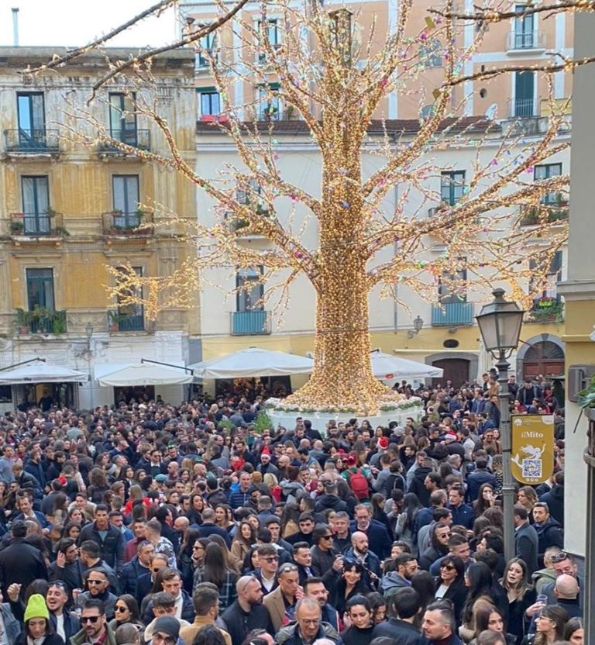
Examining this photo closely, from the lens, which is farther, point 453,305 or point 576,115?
point 453,305

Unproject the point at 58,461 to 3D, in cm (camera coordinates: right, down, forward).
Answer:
(-352, 205, 1195)

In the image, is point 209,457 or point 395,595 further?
point 209,457

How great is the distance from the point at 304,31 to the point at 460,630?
2440 centimetres

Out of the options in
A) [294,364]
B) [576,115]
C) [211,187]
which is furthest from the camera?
[294,364]

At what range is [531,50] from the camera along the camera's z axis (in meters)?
30.4

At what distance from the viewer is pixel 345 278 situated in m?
16.8

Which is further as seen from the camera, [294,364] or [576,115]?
[294,364]

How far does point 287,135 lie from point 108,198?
6.07 meters

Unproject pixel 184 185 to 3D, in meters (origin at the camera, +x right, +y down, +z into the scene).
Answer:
(-3.63, -4.38, 25.97)

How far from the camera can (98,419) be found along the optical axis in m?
17.9

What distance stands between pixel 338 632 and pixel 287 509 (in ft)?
8.48

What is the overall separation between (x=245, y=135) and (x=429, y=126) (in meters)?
12.0

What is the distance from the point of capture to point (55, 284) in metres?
25.6

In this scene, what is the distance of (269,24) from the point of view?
17.0 metres

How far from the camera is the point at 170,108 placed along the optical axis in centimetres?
2575

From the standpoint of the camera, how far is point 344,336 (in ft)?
54.9

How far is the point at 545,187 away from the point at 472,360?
486 inches

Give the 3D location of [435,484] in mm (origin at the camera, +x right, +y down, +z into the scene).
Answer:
(1558, 1839, 9188)

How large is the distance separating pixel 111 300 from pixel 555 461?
1831cm

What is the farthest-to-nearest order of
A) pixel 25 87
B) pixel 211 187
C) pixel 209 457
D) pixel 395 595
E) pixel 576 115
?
pixel 25 87, pixel 211 187, pixel 209 457, pixel 576 115, pixel 395 595

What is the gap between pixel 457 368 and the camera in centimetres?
2780

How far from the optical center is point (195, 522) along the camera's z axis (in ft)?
27.1
